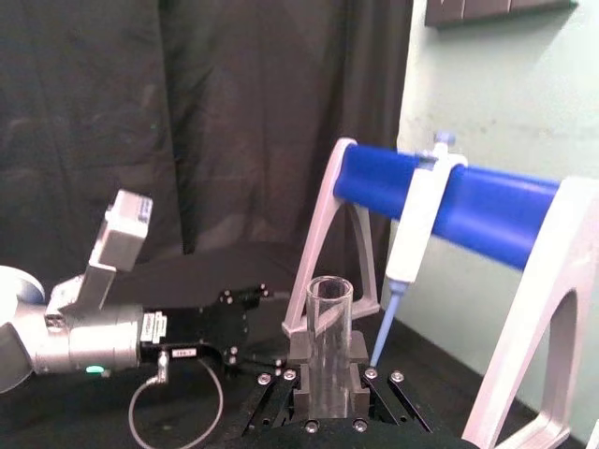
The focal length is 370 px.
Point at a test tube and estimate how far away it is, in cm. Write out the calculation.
Pixel: (325, 362)
Opposite edges: (309, 347), (349, 347)
Span in the image = 349 - 309 = 40 px
Actual span ≈ 1.5 cm
Distance = focal length · actual span / span in the image = 370 · 1.5 / 40 = 13.9 cm
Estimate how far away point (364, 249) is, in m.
0.552
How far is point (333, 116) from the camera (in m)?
0.816
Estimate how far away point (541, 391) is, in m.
0.713
